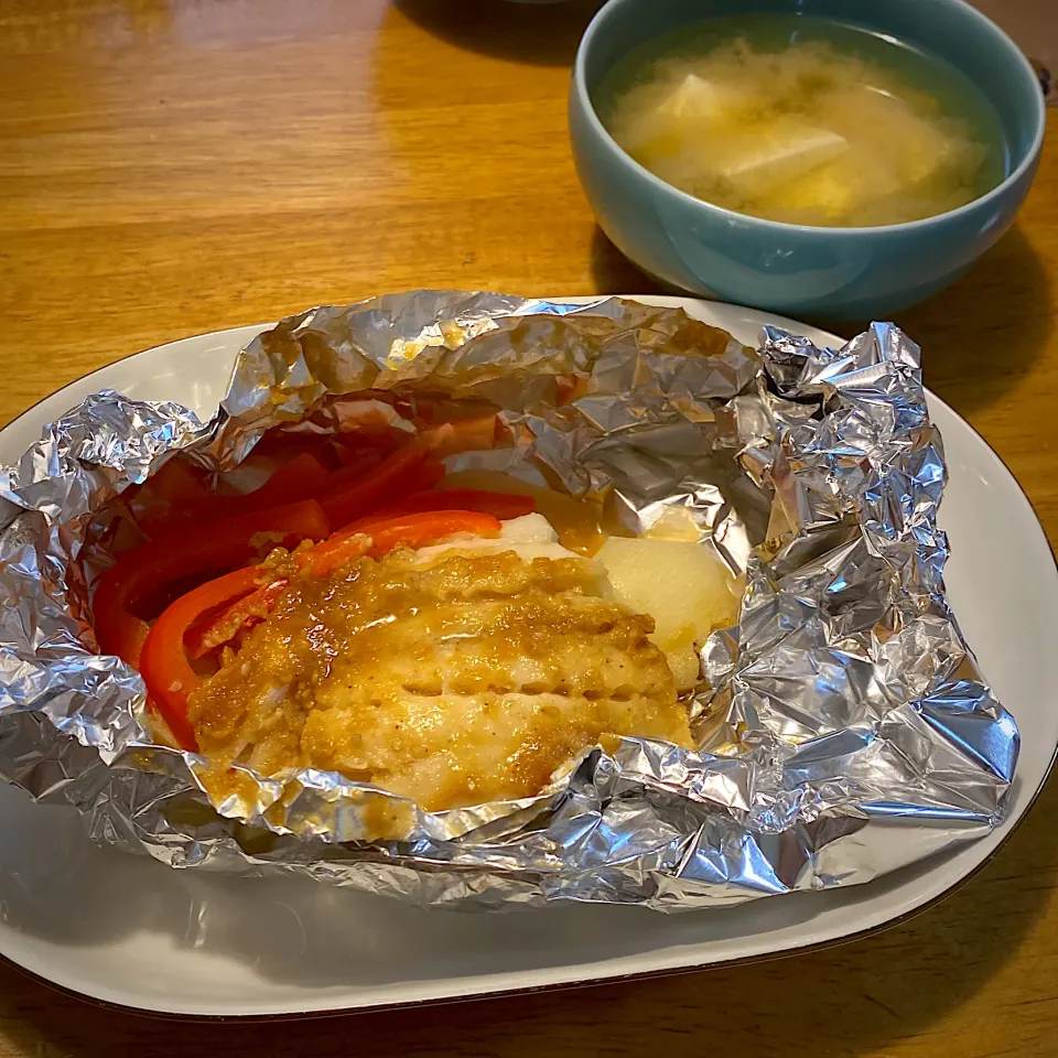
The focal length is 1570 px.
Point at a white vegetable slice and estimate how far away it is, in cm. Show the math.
Position in the image: (672, 594)
Opposite edges: (622, 537), (706, 637)
Size in the image = sqrt((706 - 622)^2 + (637 - 537)^2) = 131 px
Real size ≈ 3.2 cm
Depth = focal length * real size / size in the image = 1570 * 3.2 / 131 = 38.4 cm
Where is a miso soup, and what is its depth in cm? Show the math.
Position in the image: (805, 120)
Opposite edges: (600, 90), (1006, 153)
Size in the image = sqrt((1006 - 600)^2 + (153 - 90)^2) = 411 px
Real size ≈ 11.5 cm
Depth = focal length * real size / size in the image = 1570 * 11.5 / 411 = 43.9 cm
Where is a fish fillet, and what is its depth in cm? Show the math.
Position in the image: (441, 670)
Opposite edges: (190, 701), (661, 652)
Size in the image = sqrt((661 - 190)^2 + (701 - 652)^2) = 474 px
Real size ≈ 10.3 cm
Depth = focal length * real size / size in the image = 1570 * 10.3 / 474 = 34.1 cm
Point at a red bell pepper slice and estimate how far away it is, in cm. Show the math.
Position in the image: (262, 600)
Opposite edges: (140, 669), (474, 510)
Size in the image = sqrt((474 - 140)^2 + (669 - 510)^2) = 370 px
Real size ≈ 8.5 cm
Depth = focal length * real size / size in the image = 1570 * 8.5 / 370 = 36.1 cm
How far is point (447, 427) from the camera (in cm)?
38.9
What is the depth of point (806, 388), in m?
0.376
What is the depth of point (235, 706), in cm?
33.8
